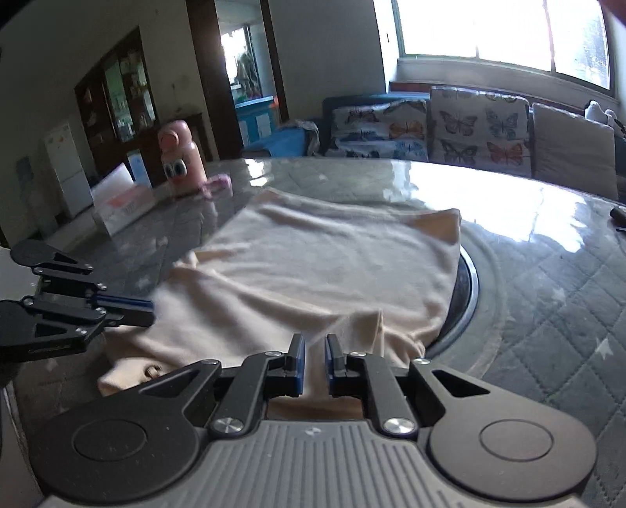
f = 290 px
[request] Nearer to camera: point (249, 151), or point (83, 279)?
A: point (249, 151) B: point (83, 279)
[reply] B: point (83, 279)
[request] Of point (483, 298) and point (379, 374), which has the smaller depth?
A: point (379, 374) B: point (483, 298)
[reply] A: point (379, 374)
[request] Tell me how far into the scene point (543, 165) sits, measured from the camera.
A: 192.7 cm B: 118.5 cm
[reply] B: 118.5 cm
